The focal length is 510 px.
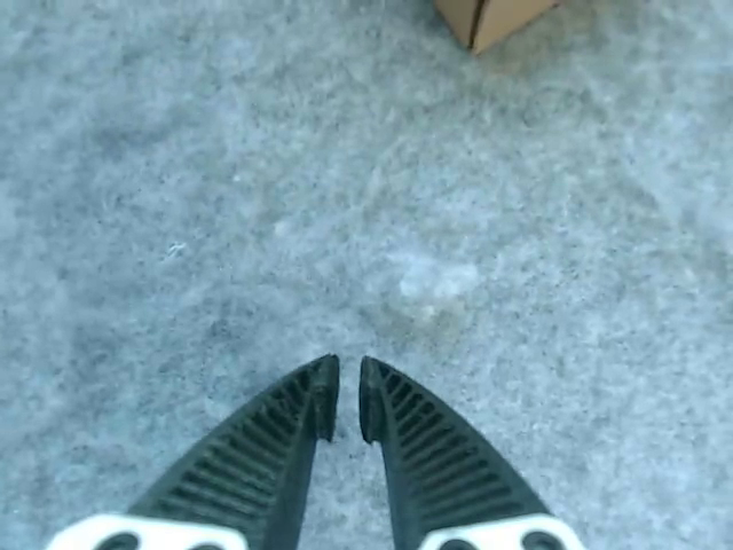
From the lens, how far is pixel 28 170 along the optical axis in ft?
0.51

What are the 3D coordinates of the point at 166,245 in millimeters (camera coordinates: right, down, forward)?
(-61, -9, 149)

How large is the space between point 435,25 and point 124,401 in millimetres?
139

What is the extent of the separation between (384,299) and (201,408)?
5.8 cm

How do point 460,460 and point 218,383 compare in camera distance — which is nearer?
point 460,460

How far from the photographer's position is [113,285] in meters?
0.15

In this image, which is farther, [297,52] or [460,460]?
[297,52]

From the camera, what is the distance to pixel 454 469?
0.09 meters

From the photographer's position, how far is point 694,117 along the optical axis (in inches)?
5.62

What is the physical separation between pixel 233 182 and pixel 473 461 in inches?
4.03

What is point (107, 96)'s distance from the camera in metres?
0.16

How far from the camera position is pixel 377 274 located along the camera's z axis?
14.3 centimetres

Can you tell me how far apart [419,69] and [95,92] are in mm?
98

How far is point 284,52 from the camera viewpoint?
0.15 m

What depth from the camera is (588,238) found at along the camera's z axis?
0.14 metres

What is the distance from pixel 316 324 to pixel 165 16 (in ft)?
0.35

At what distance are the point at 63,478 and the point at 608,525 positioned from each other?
5.70 inches

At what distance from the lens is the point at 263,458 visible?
9.1cm

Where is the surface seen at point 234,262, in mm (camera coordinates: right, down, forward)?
(-41, -4, 147)

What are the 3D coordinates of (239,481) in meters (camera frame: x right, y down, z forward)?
(-0.023, 0.034, 0.086)

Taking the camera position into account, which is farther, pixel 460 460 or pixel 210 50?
pixel 210 50
